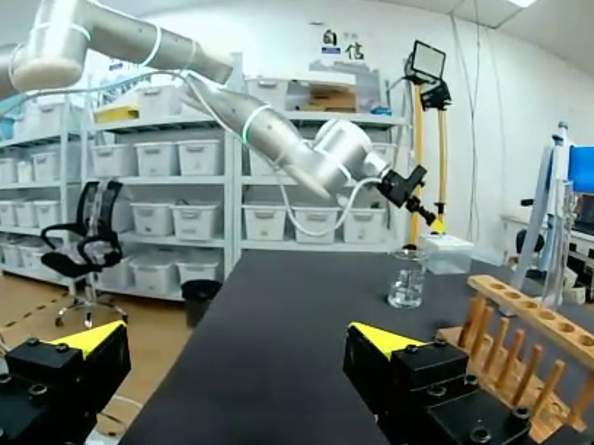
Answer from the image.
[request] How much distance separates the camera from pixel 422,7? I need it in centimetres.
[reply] 222.0
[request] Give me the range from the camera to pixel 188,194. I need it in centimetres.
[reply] 232.0
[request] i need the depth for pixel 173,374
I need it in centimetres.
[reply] 26.4
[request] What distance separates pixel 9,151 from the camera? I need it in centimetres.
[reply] 213.5
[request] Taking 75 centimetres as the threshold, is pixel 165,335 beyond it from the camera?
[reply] yes
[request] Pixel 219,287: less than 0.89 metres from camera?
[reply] no
